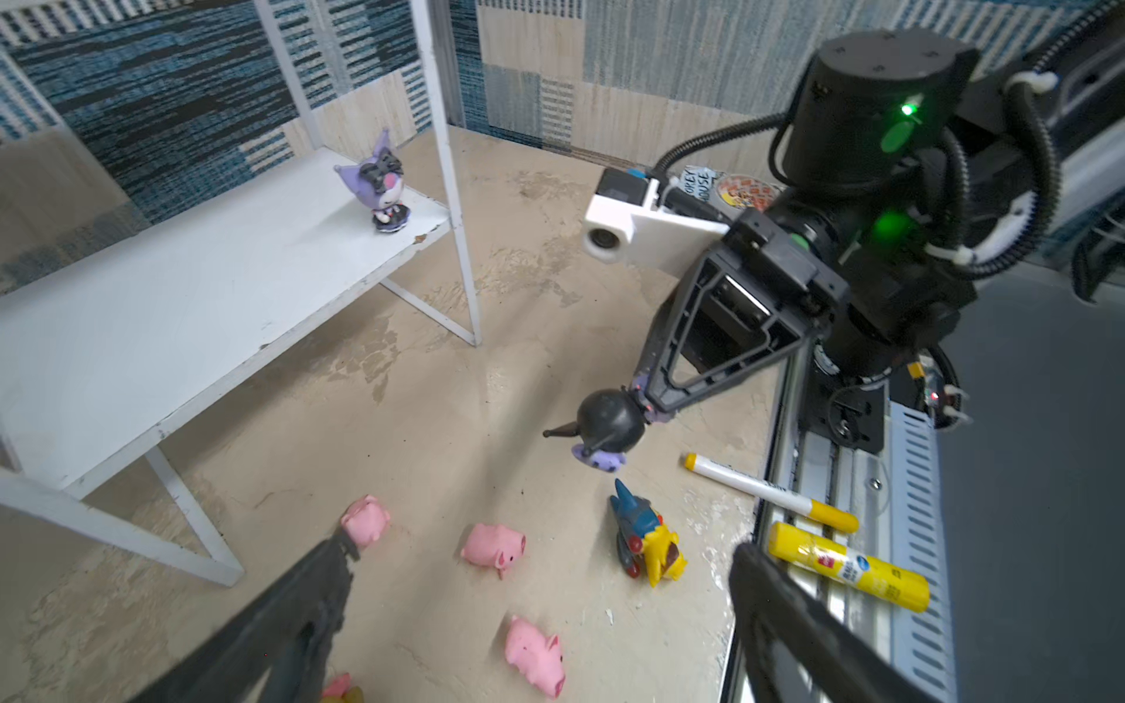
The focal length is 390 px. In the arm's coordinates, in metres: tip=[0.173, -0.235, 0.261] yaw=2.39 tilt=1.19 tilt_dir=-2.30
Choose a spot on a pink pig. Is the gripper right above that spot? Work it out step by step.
Pink pig: at (533, 652)
Spot straight below the gripper: (552, 662)
Error right in the picture ~ -0.013 m
Error up in the picture ~ 0.005 m
Picture right, in the arm's axes = (cos(yaw), sin(yaw)) = (cos(2.39), sin(2.39)) = (-0.731, 0.683)
Picture up, in the arm's axes = (-sin(yaw), cos(yaw)) = (-0.683, -0.731)
Move = error right * picture right + error up * picture up = -0.013 * (-0.731, 0.683) + 0.005 * (-0.683, -0.731) = (0.006, -0.013) m
Target = tip + move = (0.173, -0.235) + (0.006, -0.013) = (0.179, -0.248) m
Distance to move = sqrt(0.006**2 + (-0.013)**2) = 0.014 m
Lined up (within 0.02 m)? 0.014 < 0.02, so yes
